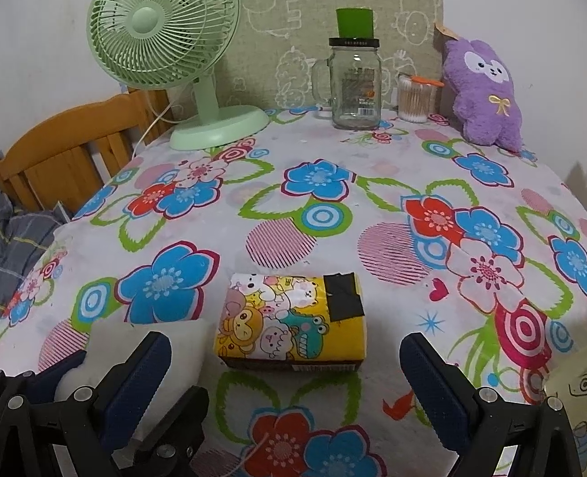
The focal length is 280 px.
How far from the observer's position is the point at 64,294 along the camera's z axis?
0.186m

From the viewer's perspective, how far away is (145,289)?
18.2 cm

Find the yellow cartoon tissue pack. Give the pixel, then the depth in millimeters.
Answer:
(292,321), 130 millimeters

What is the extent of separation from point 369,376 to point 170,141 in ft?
1.452

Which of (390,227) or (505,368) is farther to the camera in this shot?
(390,227)

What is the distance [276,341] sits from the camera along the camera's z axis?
0.124 meters

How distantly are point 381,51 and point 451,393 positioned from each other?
1.731 ft

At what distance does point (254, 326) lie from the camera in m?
0.130

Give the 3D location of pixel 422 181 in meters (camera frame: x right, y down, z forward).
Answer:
(0.135, -0.061, 0.264)

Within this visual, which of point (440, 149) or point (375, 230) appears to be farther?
point (440, 149)

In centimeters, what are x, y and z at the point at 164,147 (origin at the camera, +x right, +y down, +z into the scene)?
(-21.7, -15.6, 41.7)

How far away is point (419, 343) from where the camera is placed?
97 mm

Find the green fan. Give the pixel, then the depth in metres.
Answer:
(179, 59), 0.269 metres

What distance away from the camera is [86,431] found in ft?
0.144

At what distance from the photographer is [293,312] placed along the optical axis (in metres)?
0.135

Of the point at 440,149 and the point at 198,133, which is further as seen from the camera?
the point at 198,133

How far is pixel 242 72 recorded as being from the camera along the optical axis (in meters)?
0.463

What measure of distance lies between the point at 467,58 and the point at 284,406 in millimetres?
517

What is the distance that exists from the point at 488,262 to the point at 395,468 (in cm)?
15.9
